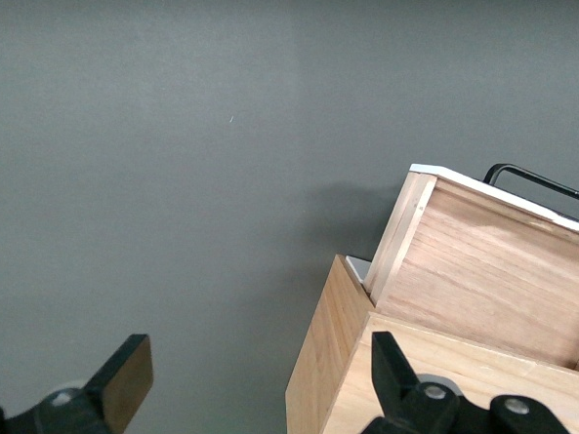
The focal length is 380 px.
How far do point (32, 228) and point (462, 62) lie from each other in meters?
0.675

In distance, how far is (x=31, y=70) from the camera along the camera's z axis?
1.688ft

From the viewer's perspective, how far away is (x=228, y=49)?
1.701ft

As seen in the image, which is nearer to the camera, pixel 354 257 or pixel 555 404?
pixel 555 404

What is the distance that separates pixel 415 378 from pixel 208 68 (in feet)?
1.651

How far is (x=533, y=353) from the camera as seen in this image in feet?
1.626

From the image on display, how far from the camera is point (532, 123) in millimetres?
555

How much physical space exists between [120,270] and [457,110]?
1.833 ft

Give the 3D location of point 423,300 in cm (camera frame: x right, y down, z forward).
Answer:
(16.8, 10.5, 47.5)

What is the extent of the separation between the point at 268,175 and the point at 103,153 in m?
0.240

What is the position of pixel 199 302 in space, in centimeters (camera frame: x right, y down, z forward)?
(-14.2, 13.6, 59.7)

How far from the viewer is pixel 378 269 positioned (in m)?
0.439

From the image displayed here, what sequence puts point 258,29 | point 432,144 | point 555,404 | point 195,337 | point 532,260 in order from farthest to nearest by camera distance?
1. point 195,337
2. point 432,144
3. point 258,29
4. point 532,260
5. point 555,404

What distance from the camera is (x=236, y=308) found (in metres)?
0.601

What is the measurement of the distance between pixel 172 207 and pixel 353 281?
286 millimetres

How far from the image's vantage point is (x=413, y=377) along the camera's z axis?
117 mm

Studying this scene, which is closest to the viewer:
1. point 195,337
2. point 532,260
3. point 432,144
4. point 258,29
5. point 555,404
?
point 555,404

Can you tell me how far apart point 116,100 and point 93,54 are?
0.222ft

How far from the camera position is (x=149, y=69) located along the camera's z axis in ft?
1.707

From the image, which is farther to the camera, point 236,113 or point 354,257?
point 354,257

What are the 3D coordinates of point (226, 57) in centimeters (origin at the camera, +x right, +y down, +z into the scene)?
(-8.8, -22.2, 52.0)

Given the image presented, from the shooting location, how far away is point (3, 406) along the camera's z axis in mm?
623
